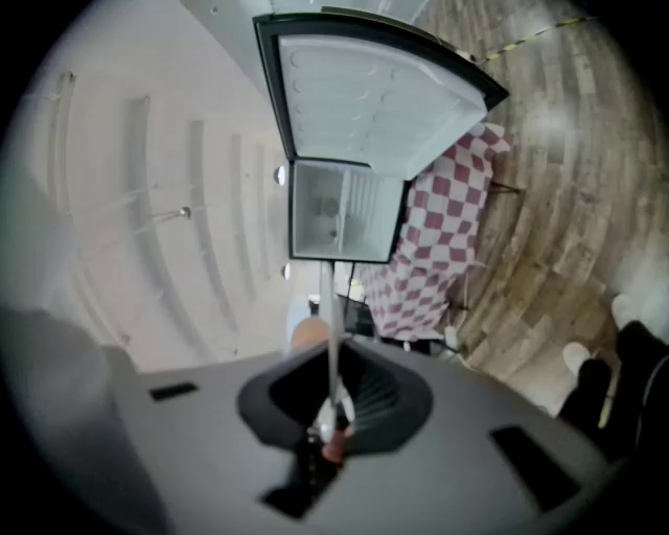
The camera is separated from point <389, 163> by 43.9 centimeters.
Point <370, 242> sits 84.8 centimeters from the camera.
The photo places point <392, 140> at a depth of 35.0 centimeters.
